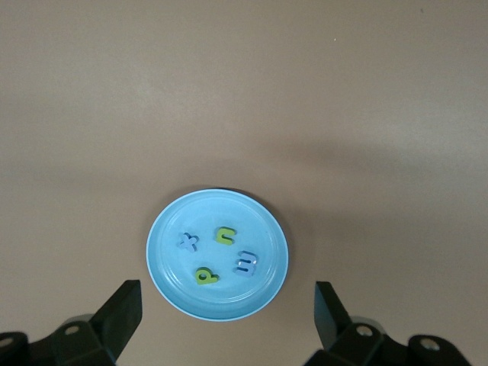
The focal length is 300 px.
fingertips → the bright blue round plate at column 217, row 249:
0.27 m
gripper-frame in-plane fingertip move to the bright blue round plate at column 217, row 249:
0.03 m left; 0.05 m down
